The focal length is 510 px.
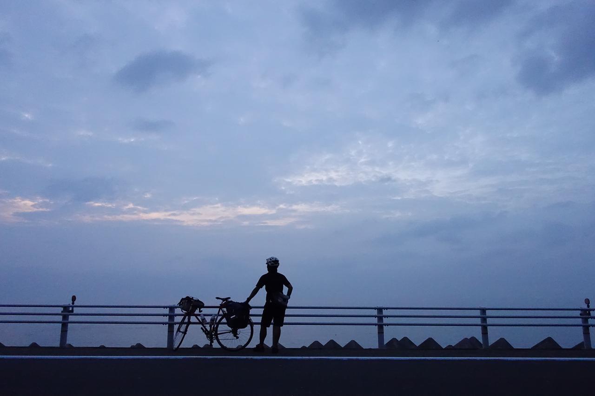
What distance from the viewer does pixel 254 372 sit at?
810 cm

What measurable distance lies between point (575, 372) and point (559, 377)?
721mm

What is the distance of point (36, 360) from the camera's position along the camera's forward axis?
936 centimetres

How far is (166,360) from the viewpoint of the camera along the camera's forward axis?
948 cm

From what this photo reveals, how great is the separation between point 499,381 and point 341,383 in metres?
2.37

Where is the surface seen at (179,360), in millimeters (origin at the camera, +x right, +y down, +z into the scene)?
(-2202, 3035, 9516)

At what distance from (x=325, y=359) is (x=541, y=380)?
12.4 ft

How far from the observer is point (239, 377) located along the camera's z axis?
303 inches

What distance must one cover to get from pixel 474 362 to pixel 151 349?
6.84 metres

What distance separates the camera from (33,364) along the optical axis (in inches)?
349

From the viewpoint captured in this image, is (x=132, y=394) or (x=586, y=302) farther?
(x=586, y=302)

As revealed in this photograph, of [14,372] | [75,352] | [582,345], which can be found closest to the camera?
[14,372]

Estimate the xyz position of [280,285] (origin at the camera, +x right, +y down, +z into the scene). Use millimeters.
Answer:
(-349, 1844, 10773)

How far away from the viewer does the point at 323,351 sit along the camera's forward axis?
1115 cm

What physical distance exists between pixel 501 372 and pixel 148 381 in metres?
5.59

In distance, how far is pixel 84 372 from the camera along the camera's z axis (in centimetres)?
808

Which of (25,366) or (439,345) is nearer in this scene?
(25,366)

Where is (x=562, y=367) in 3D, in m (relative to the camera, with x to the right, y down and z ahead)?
(4.60, 2.95, 8.84)

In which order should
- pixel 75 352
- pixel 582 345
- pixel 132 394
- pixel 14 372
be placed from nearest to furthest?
1. pixel 132 394
2. pixel 14 372
3. pixel 75 352
4. pixel 582 345

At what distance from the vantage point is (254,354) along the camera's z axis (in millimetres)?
10438

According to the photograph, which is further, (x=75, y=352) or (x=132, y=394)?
(x=75, y=352)

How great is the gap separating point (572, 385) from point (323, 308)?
612 cm

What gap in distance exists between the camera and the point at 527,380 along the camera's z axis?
7648mm
